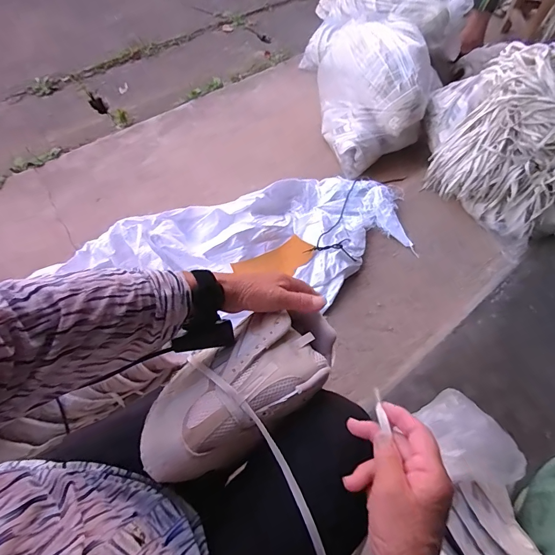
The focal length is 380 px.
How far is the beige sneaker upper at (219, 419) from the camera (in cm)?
43.1
